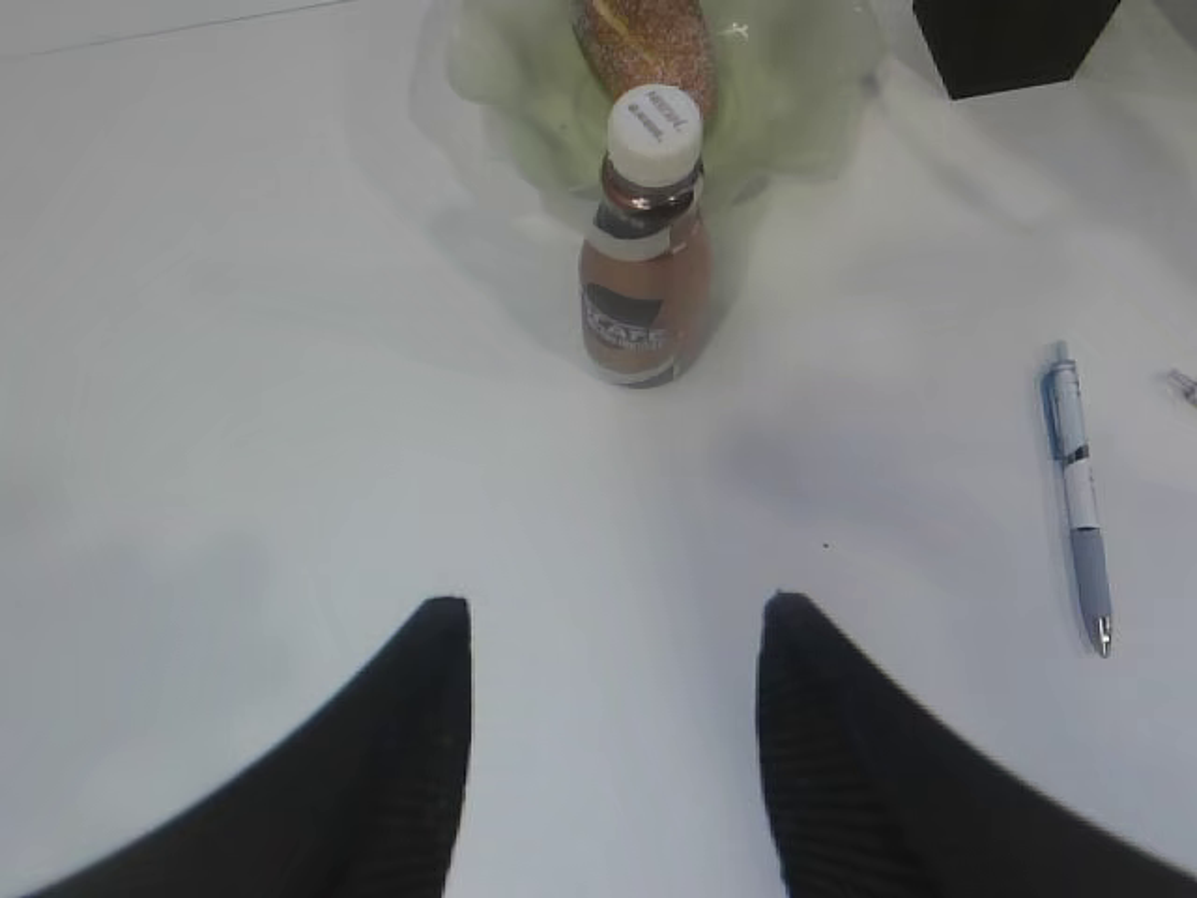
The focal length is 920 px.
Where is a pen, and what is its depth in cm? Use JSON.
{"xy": [1070, 440], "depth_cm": 42.9}
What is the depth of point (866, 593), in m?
0.41
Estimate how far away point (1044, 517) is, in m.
0.42
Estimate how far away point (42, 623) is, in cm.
41.3
